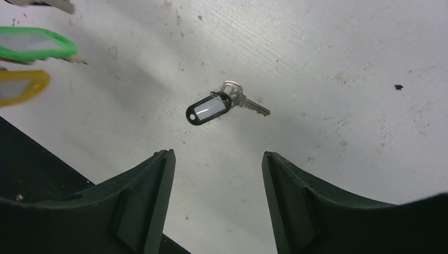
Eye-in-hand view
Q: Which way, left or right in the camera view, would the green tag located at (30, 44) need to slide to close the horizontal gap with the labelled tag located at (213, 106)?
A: Right.
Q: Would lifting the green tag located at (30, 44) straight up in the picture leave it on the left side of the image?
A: Yes.
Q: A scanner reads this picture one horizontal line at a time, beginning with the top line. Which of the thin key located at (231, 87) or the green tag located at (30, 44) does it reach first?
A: The green tag.
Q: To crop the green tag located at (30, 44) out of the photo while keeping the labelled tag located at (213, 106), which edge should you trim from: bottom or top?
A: Top.
